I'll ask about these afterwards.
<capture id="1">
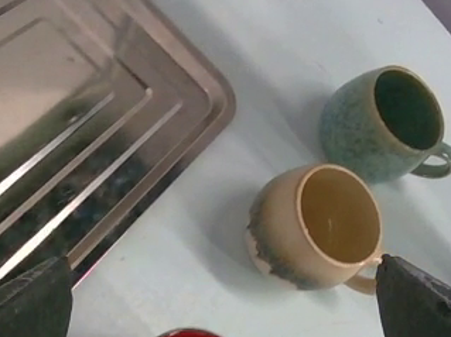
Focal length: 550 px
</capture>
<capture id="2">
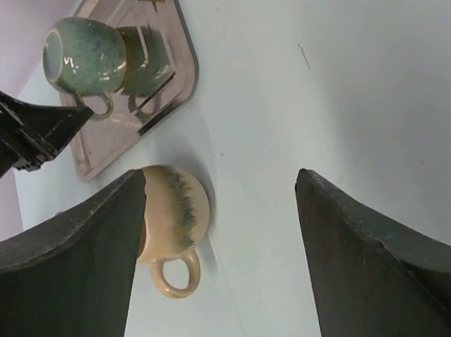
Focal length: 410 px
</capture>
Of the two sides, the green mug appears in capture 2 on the left.
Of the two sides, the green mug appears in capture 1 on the right.
